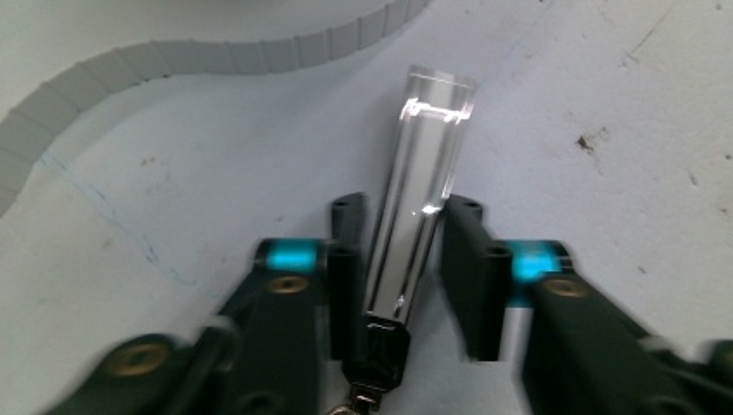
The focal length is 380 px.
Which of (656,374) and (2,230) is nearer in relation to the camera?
(656,374)

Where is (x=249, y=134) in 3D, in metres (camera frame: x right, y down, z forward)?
(-0.036, -0.023, 0.117)

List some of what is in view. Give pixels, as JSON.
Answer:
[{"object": "clear plastic bar", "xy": [424, 147]}]

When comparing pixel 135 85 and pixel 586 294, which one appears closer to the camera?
pixel 586 294

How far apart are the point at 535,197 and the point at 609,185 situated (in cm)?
2.6

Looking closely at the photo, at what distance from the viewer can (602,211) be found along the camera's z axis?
0.392ft

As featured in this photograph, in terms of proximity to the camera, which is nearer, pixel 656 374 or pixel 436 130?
pixel 656 374

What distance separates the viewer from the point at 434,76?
9.2 cm

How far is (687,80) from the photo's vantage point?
0.134m

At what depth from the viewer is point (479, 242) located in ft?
0.249

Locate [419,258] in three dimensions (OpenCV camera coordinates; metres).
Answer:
(0.013, 0.012, 0.091)

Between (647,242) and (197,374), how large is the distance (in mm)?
131

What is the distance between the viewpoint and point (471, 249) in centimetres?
7.7

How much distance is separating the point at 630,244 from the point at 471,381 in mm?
67

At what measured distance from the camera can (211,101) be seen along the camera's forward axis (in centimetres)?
11.9

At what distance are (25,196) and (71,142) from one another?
2.0 cm

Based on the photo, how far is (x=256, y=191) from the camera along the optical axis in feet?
0.370

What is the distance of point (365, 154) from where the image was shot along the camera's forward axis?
0.118 meters
